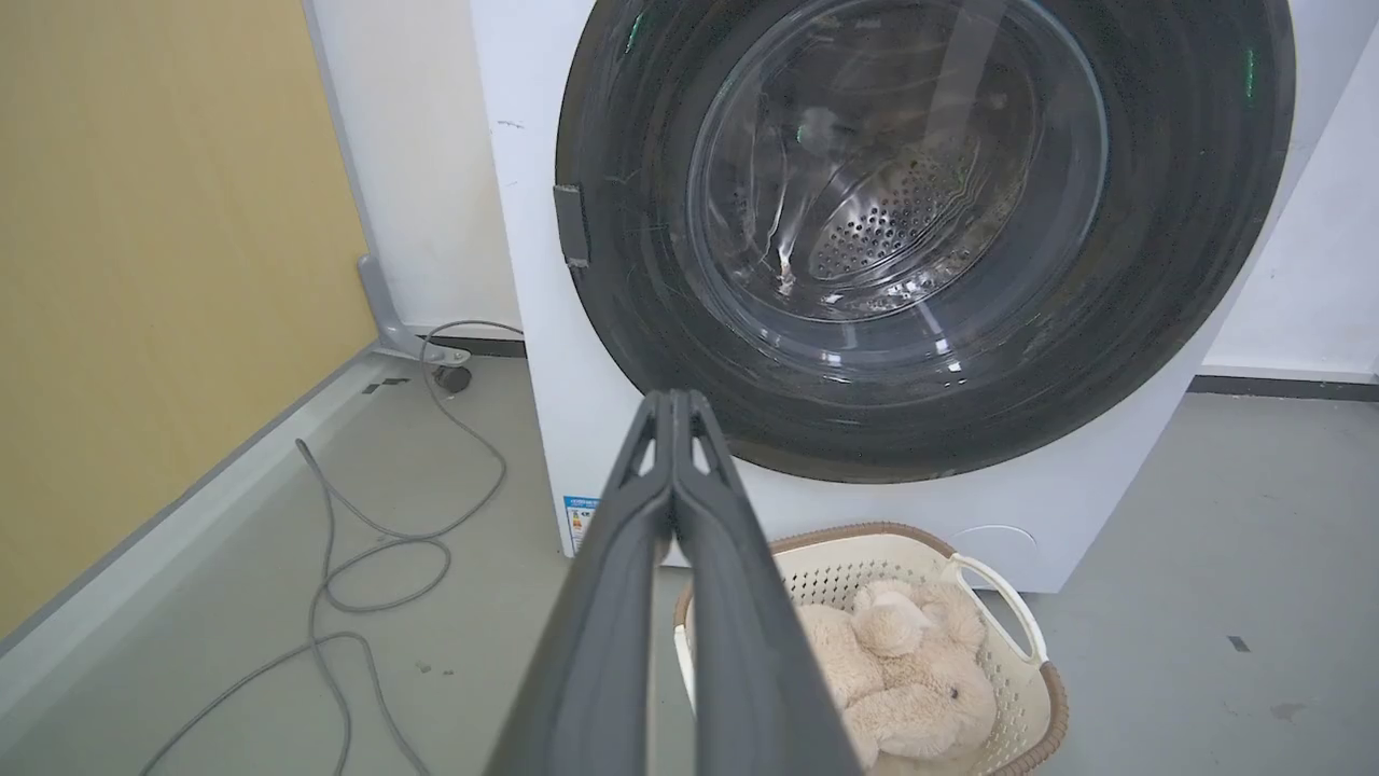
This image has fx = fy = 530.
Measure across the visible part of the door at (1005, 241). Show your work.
Real size ≈ 49.0 cm
Edge pixels: (560, 241), (1252, 241)
Apparent size = 1252 − 560 = 692 px
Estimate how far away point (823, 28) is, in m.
0.359
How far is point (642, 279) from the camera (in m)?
0.431
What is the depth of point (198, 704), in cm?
54.9
